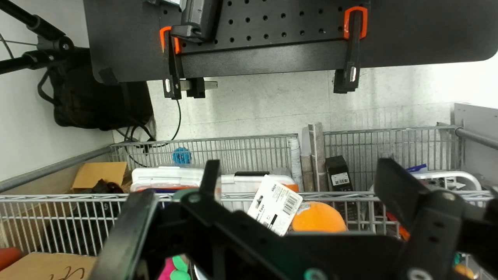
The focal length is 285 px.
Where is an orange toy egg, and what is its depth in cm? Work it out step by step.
Location: (321, 218)
Edge pixels: (295, 216), (342, 218)
Size in pixels = sqrt((342 - 295)^2 + (218 - 216)^2) = 47 px
Actual size ≈ 7.4 cm
Distance from the camera = focal length * actual size / size in pixels = 285 * 7.4 / 47 = 44.9 cm
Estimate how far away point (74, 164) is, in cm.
104.3
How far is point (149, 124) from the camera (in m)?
1.300
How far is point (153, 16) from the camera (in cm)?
44.1
